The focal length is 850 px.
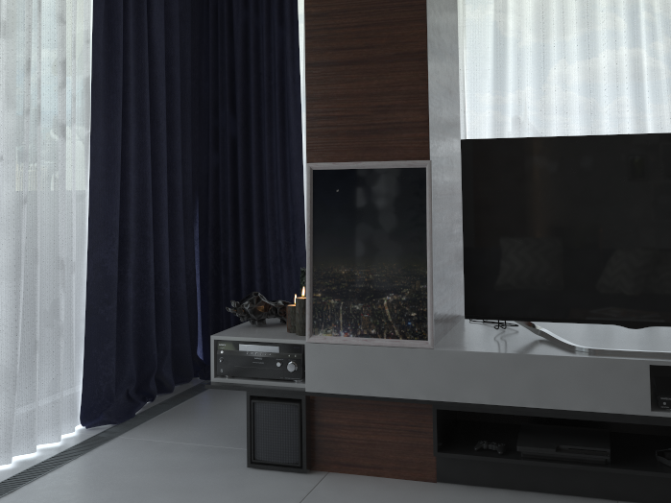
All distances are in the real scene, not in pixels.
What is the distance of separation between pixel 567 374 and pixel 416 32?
1368mm

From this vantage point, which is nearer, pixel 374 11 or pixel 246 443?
pixel 374 11

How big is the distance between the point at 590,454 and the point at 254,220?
2435 mm

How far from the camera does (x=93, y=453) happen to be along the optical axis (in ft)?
12.0

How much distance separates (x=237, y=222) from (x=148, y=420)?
135 centimetres

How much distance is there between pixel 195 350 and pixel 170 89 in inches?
60.7

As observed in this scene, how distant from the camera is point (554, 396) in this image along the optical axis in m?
3.11

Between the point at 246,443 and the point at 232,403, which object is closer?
the point at 246,443

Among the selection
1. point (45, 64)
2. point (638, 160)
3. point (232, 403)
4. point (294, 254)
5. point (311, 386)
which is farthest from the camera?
point (294, 254)

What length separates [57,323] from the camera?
3.75m

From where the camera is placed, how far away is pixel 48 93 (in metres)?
3.67

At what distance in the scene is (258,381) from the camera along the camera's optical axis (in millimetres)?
3501

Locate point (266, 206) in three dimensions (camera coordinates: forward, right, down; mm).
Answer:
(4993, -407, -263)

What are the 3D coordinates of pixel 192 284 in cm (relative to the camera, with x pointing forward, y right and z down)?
(501, -84, 19)

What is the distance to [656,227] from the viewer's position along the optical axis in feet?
10.4

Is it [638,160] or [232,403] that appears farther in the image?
[232,403]

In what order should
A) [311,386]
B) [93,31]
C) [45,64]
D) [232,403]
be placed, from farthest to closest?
[232,403], [93,31], [45,64], [311,386]

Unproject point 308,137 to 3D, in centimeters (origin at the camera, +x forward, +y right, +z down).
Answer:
(336, -11, -45)

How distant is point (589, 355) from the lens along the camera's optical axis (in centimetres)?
310

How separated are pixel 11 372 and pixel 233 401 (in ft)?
4.44

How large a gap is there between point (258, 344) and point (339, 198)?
0.69m

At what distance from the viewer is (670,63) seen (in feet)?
14.3

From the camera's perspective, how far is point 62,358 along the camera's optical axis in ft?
12.4
